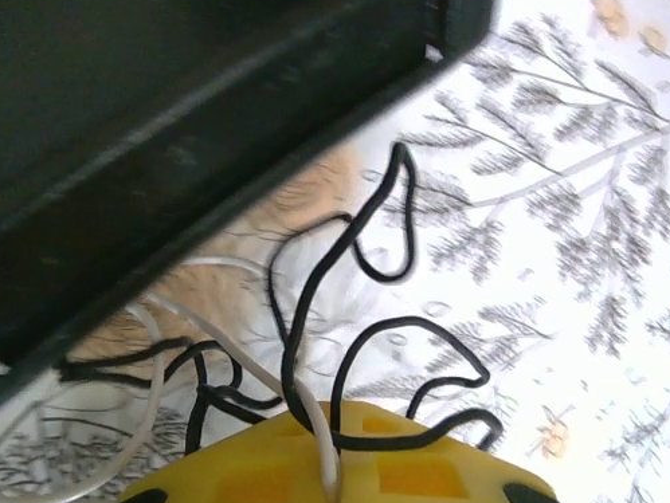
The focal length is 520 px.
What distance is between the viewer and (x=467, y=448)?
0.074 m

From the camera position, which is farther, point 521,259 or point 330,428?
point 521,259

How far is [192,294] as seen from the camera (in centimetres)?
11.2

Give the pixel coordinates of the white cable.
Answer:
(227, 342)

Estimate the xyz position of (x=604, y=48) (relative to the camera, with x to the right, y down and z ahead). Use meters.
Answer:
(0.084, -0.063, 0.161)

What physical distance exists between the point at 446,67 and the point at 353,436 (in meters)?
0.069

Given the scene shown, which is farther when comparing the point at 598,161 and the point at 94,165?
the point at 598,161

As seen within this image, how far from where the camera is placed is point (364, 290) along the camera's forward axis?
0.412 ft

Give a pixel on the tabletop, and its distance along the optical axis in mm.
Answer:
(615,252), 154 mm

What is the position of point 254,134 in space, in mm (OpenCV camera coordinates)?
(-12, -18, 80)

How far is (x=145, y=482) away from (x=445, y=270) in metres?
0.089

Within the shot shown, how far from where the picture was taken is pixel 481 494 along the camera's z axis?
0.063 m

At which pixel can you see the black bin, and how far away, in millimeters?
(160, 91), 68 millimeters

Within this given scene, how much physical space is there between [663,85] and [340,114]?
136 millimetres

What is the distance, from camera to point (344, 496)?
6.3 cm

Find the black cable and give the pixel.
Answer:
(310,287)

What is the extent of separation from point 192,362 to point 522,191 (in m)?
0.098

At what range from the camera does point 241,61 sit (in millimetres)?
72

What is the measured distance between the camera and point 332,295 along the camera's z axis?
4.84 inches

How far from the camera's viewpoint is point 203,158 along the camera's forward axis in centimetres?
7.6

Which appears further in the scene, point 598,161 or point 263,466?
point 598,161
